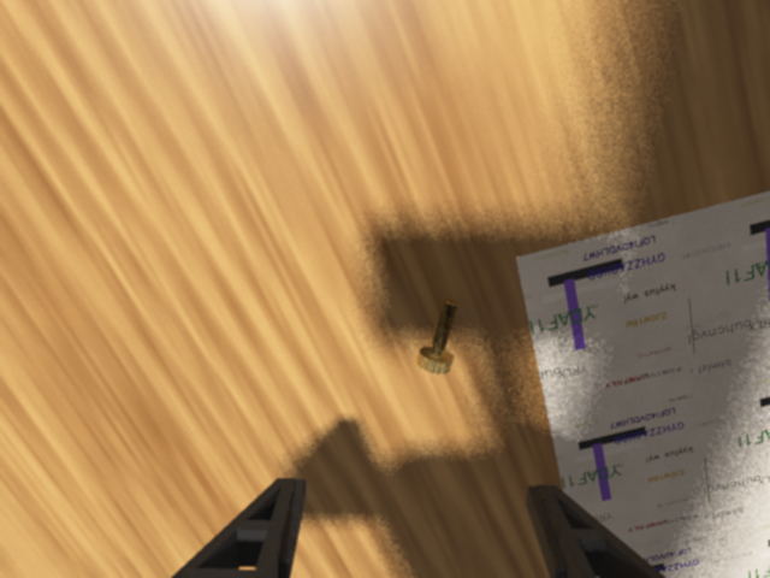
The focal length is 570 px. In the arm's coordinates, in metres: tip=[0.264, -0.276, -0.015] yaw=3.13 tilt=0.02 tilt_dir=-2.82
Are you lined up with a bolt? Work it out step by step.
Bolt: pixel (437, 351)
Where the gripper would land: (403, 366)
Gap right in the image: about 0.011 m
Gap up in the image: about 0.010 m
Image right, in the arm's axes = (cos(yaw), sin(yaw)) = (cos(3.13), sin(3.13)) = (-1.000, 0.012)
Image up, in the arm's axes = (-sin(yaw), cos(yaw)) = (-0.012, -1.000)
Move = gap right * image right + gap up * image up = 0.011 * (-1.000, 0.012) + 0.010 * (-0.012, -1.000) = (-0.011, -0.010) m
Goal = tip + move = (0.264, -0.276) + (-0.011, -0.010) = (0.253, -0.286) m
Distance to move = sqrt((-0.011)^2 + (-0.010)^2) = 0.015 m
Lined up (within 0.02 m)? 0.015 < 0.02, so yes
